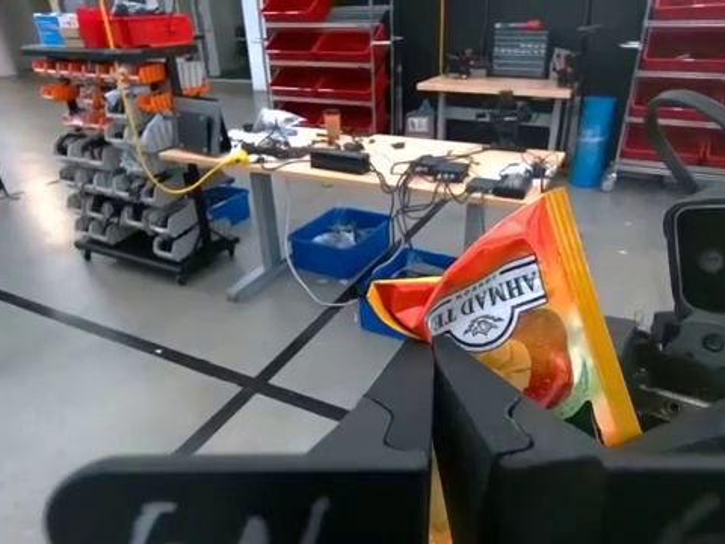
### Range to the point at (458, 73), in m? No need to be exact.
4.31 metres

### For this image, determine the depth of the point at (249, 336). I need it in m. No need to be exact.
2.38 metres

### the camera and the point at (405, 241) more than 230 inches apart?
no

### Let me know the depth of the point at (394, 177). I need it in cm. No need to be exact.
193 centimetres

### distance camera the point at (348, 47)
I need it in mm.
4525 millimetres

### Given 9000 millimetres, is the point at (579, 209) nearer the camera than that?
yes

